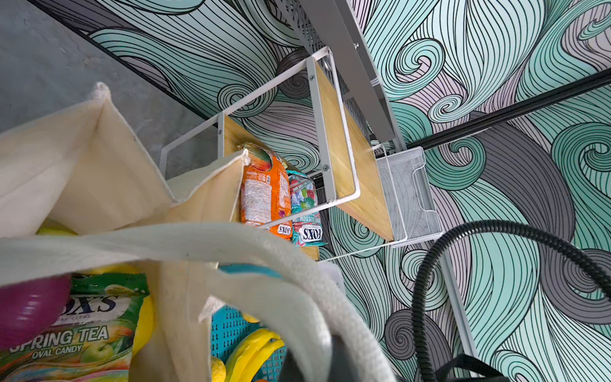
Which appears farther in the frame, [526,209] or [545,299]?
[526,209]

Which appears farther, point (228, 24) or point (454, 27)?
point (454, 27)

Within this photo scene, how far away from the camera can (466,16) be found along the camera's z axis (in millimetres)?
527

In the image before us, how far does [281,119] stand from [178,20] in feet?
1.073

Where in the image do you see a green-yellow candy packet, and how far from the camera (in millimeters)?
(58, 357), 245 millimeters

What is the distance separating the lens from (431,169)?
0.877m

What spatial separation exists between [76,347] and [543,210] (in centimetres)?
98.2

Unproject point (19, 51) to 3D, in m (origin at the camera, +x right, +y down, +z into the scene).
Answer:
(-0.381, -0.174, 0.369)

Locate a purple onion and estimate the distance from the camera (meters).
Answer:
(21, 311), 0.220 meters

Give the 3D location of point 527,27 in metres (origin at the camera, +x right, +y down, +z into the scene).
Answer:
(0.476, -0.326, 0.563)

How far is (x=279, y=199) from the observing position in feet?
1.531

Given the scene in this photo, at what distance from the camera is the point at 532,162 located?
0.753 metres

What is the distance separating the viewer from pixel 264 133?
31.03 inches

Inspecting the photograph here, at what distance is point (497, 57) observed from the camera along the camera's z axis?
0.625 m

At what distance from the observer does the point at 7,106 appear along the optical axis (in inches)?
13.43

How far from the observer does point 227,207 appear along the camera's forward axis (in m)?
0.210

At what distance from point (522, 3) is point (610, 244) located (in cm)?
57.9

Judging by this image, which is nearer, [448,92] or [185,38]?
[185,38]

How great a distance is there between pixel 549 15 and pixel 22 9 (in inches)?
36.09
